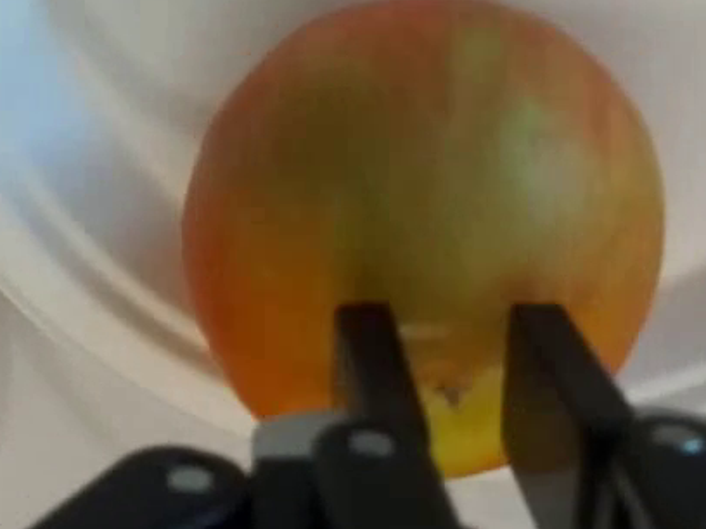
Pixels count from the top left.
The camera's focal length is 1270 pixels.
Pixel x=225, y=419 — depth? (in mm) 245
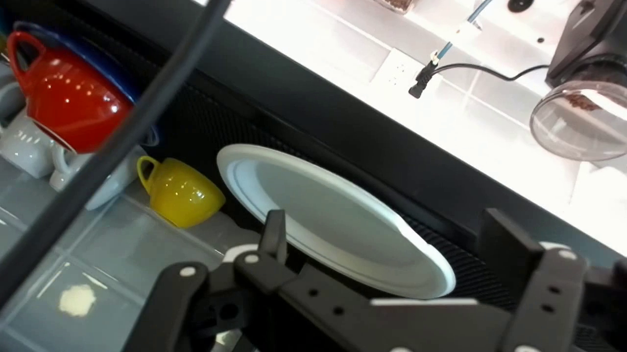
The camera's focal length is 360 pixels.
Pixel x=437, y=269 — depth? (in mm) 251
